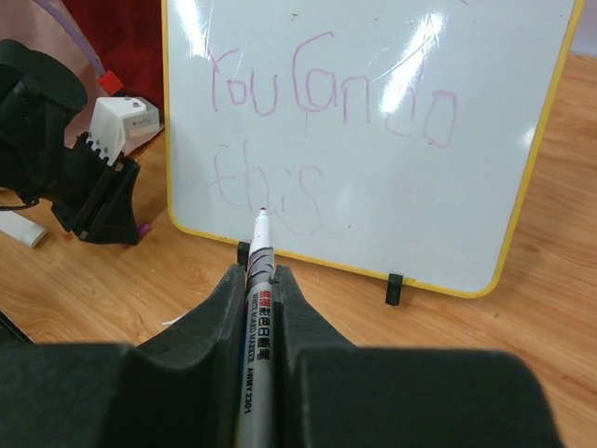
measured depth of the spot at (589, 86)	21.1 in.
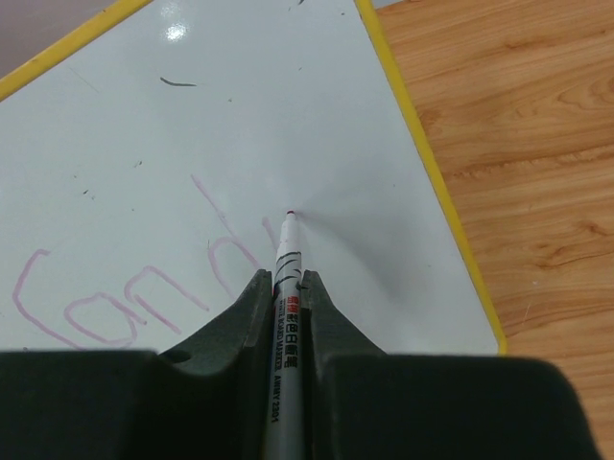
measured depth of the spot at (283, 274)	5.0 in.
